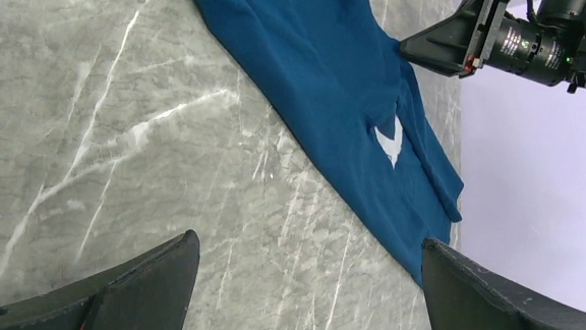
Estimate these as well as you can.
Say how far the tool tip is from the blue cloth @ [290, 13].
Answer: 255 millimeters
